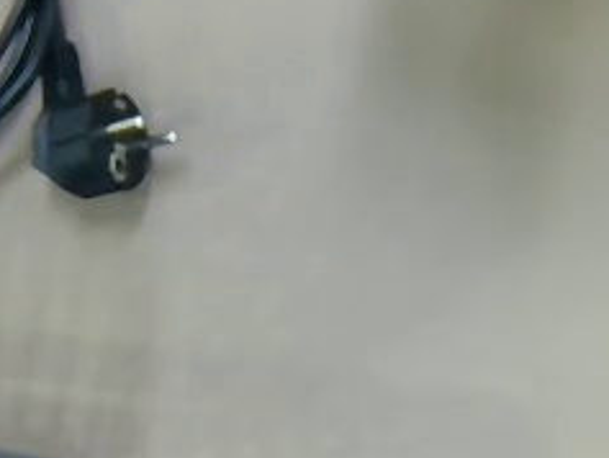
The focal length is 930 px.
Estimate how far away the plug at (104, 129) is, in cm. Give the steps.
Actual size ~ 3.9 cm
Edge pixels: (59, 184), (130, 99)
Size in pixels = sqrt((130 - 59)**2 + (184 - 99)**2) = 111 px
Depth = focal length * actual size / size in pixels = 930 * 3.9 / 111 = 32.7 cm
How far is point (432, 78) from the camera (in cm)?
33.3
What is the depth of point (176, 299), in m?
0.34
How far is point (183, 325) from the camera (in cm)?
33.6
